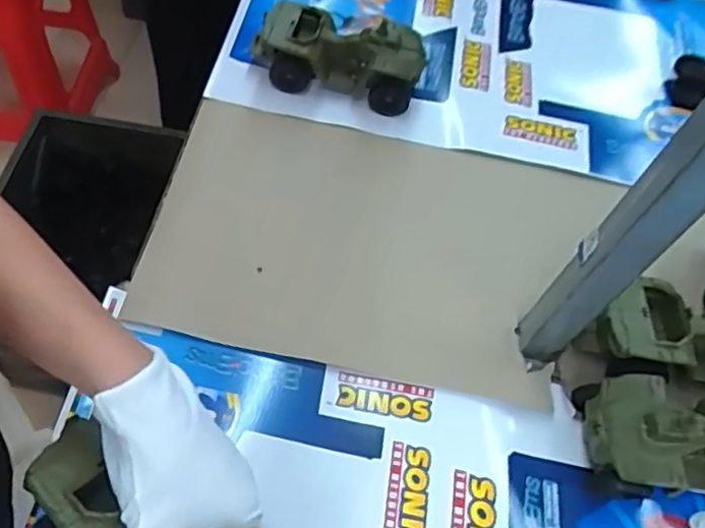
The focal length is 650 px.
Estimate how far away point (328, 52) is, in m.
0.69
